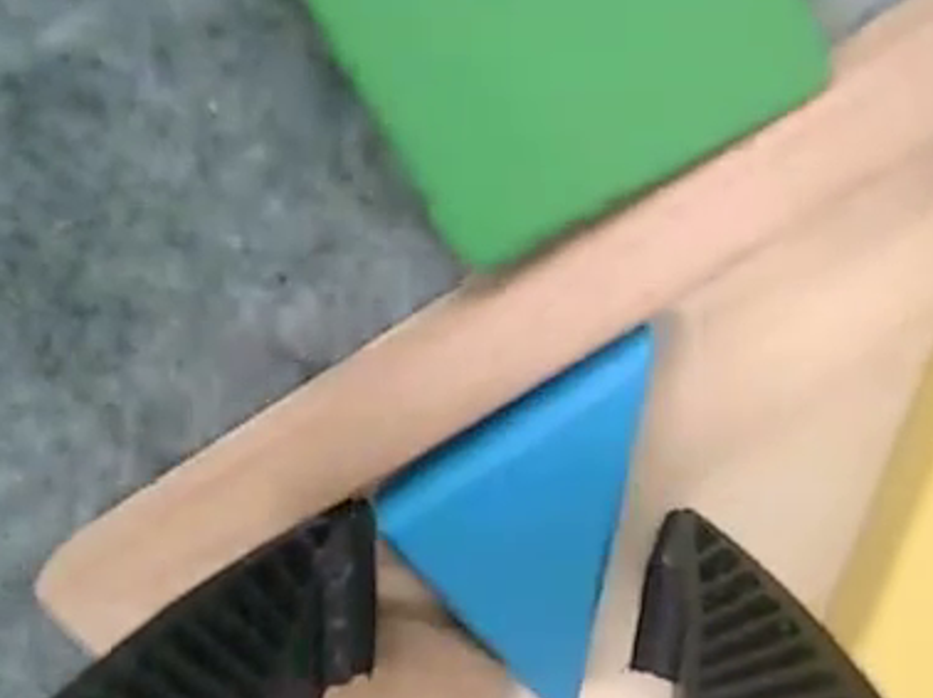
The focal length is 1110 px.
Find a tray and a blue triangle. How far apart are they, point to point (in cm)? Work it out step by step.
Tray: pixel (285, 477), depth ≈ 11.9 cm
Blue triangle: pixel (534, 524), depth ≈ 11.6 cm
Gap across the image ≈ 2.7 cm
Depth gap = 11.9 - 11.6 = 0.3 cm
Total distance = √(gap across the image² + depth gap²) = √(2.7² + 0.3²) = 2.7 cm
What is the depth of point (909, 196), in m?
0.11
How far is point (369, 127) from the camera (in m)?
0.11
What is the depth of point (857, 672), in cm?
9.9
